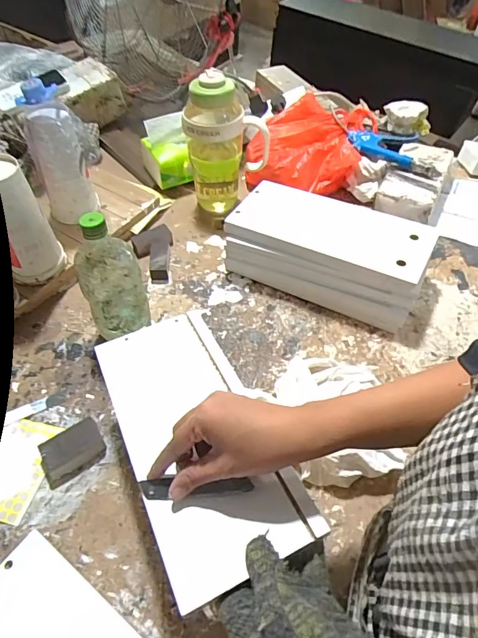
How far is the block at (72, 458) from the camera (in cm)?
51.3
